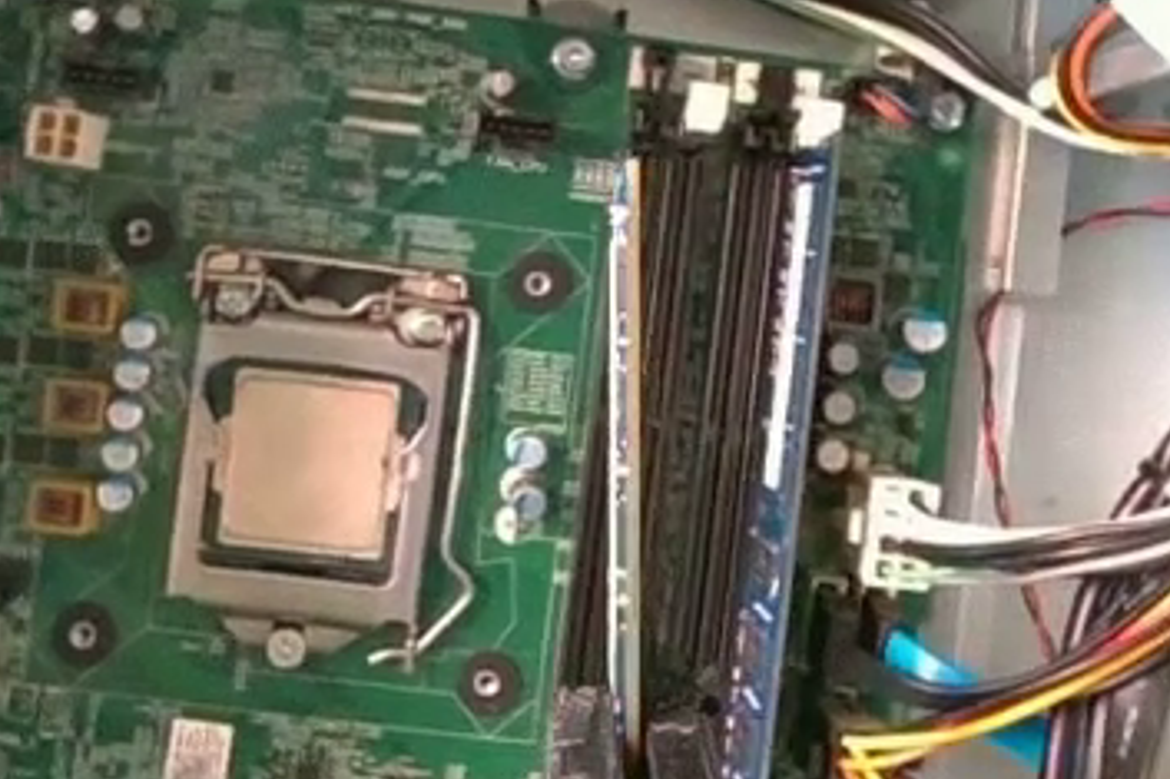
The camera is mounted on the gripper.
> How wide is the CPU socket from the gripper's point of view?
0.049 metres.
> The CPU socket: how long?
0.072 metres.
